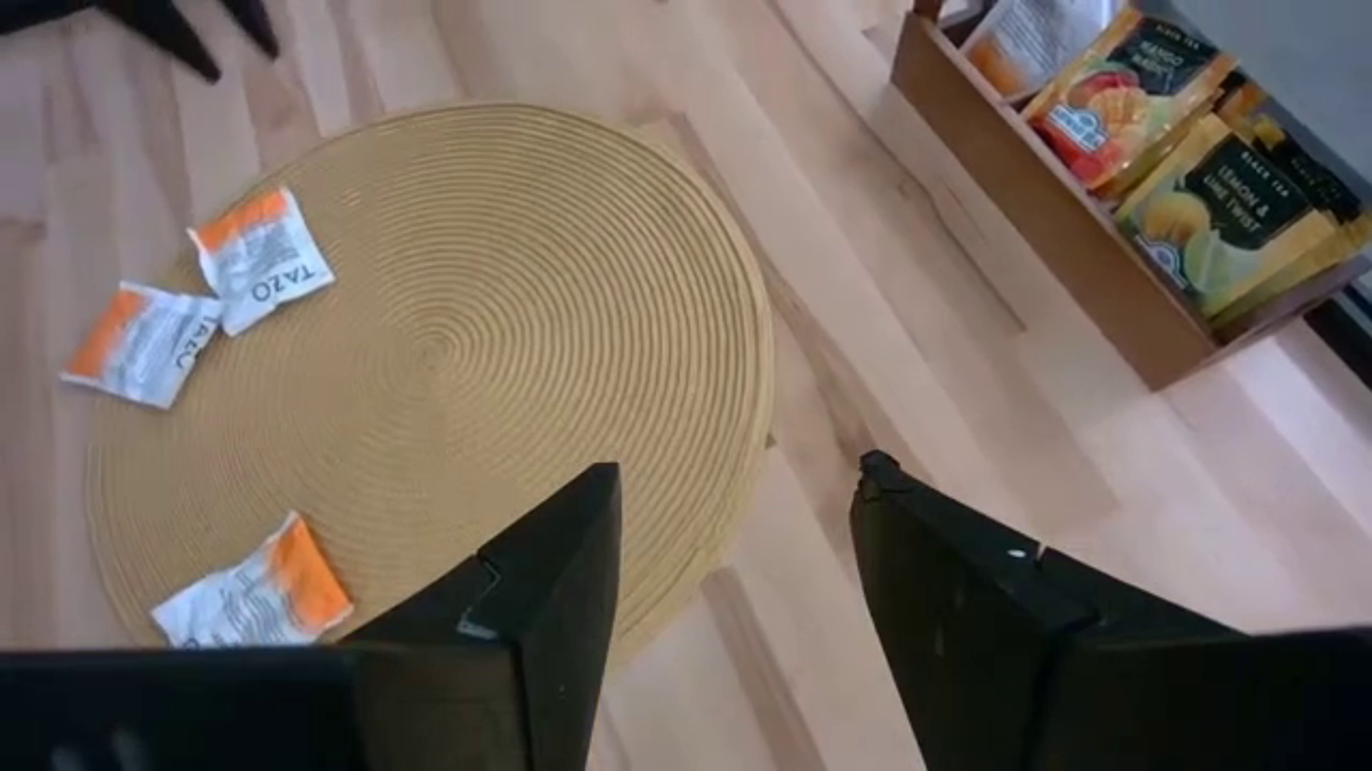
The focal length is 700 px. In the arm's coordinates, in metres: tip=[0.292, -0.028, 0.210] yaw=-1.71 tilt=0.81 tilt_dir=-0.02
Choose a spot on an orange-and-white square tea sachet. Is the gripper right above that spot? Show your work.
Orange-and-white square tea sachet: at (264, 266)
Going straight down, the gripper lands at: (767, 635)
Offset right in the picture ~ -0.277 m
Offset up in the picture ~ 0.197 m
Picture right, in the arm's axes = (cos(yaw), sin(yaw)) = (cos(-1.71), sin(-1.71)) = (-0.139, -0.990)
Picture up, in the arm's axes = (-sin(yaw), cos(yaw)) = (0.990, -0.139)
Move = offset right * picture right + offset up * picture up = -0.277 * (-0.139, -0.990) + 0.197 * (0.990, -0.139) = (0.234, 0.247) m
New position = tip + move = (0.292, -0.028) + (0.234, 0.247) = (0.526, 0.219) m
Distance to move = sqrt(0.234**2 + 0.247**2) = 0.340 m
Lined up (within 0.02 m)? 0.340 >= 0.02, so no
